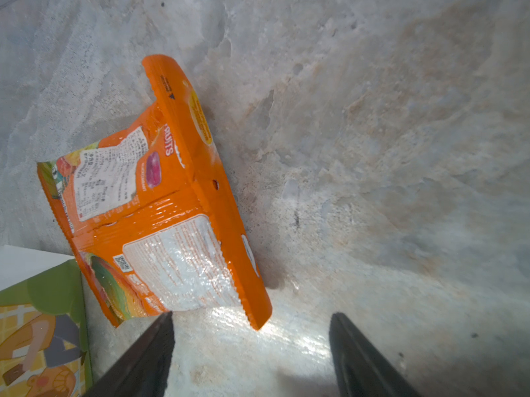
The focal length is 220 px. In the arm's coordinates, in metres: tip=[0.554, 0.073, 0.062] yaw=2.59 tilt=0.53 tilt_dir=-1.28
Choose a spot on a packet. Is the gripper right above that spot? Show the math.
Packet: at (164, 220)
Spot straight below the gripper: (277, 279)
Error right in the image ≈ -0.056 m
Error up in the image ≈ 0.035 m
Image right, in the arm's axes = (cos(yaw), sin(yaw)) = (cos(2.59), sin(2.59)) = (-0.852, 0.524)
Image up, in the arm's axes = (-sin(yaw), cos(yaw)) = (-0.524, -0.852)
Move = error right × image right + error up × image up = -0.056 × (-0.852, 0.524) + 0.035 × (-0.524, -0.852) = (0.029, -0.059) m
Goal = tip + move = (0.554, 0.073) + (0.029, -0.059) = (0.583, 0.014) m
Length of the move = √(0.029² + (-0.059)²) = 0.066 m
Lined up (within 0.02 m)? 0.066 ≥ 0.02, so no
